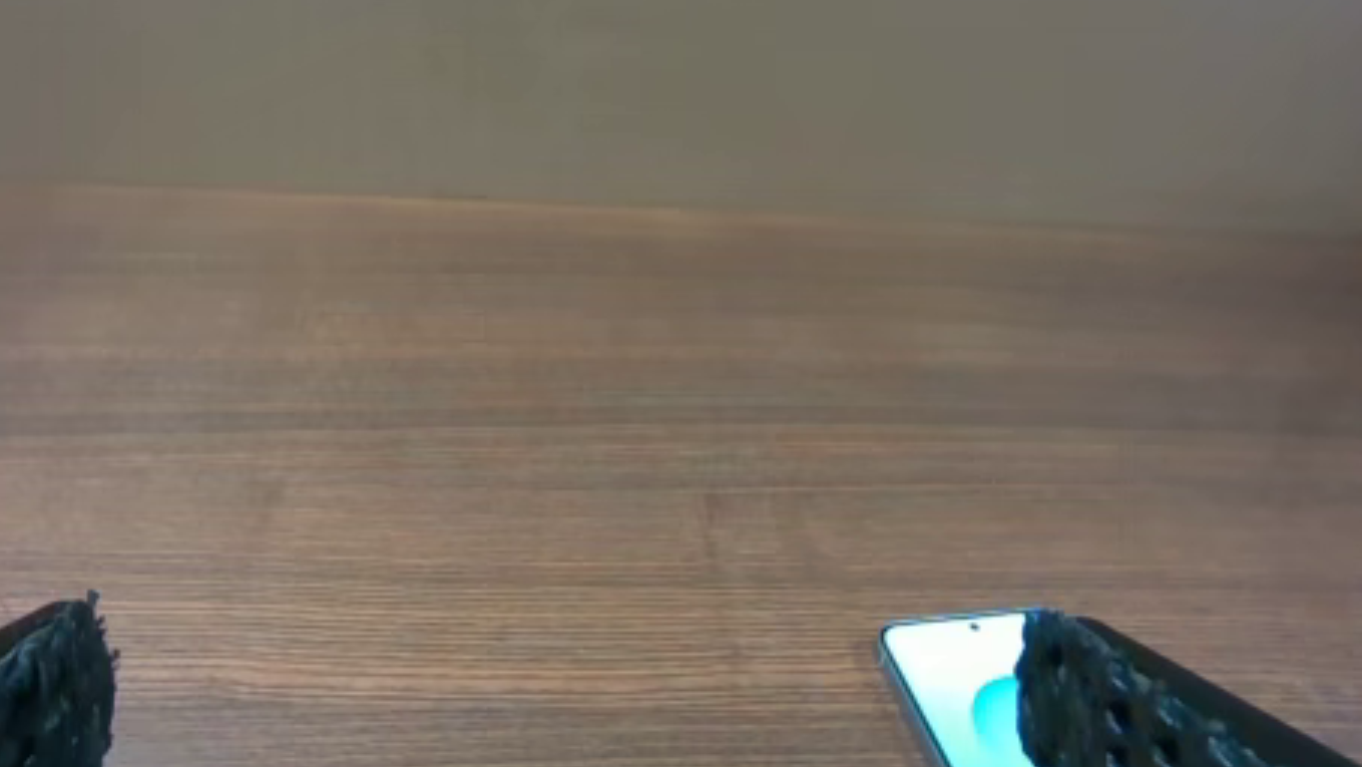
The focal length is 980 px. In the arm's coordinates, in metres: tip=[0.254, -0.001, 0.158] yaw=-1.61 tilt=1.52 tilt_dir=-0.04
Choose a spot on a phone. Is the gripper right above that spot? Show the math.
Phone: pixel (948, 654)
Spot straight below the gripper: below the picture
Offset right in the picture ≈ 0.128 m
Offset up in the picture ≈ 0.152 m
Picture right, in the arm's axes = (cos(yaw), sin(yaw)) = (cos(-1.61), sin(-1.61)) = (-0.039, -0.999)
Picture up, in the arm's axes = (-sin(yaw), cos(yaw)) = (0.999, -0.039)
Move = offset right × picture right + offset up × picture up = 0.128 × (-0.039, -0.999) + 0.152 × (0.999, -0.039) = (0.147, -0.134) m
Goal = tip + move = (0.254, -0.001) + (0.147, -0.134) = (0.401, -0.135) m
Length of the move = √(0.147² + (-0.134)²) = 0.199 m
Lined up (within 0.02 m)? 0.199 ≥ 0.02, so no
